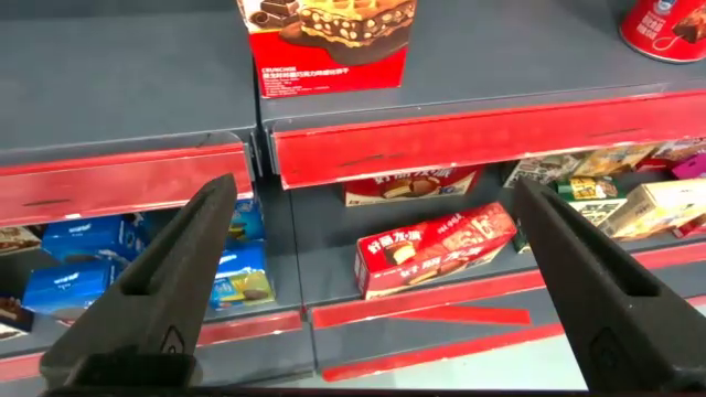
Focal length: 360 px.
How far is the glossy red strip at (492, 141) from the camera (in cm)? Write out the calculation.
Physical size ≈ 3.4 cm
Edges: (489, 111), (494, 161)
Apparent size = sqrt((494 - 489)^2 + (161 - 111)^2) = 50 px
Distance from the camera = focal length * physical size / apparent size = 360 * 3.4 / 50 = 24.5 cm
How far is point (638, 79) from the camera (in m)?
0.249
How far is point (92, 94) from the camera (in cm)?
23.6
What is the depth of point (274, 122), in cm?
22.1
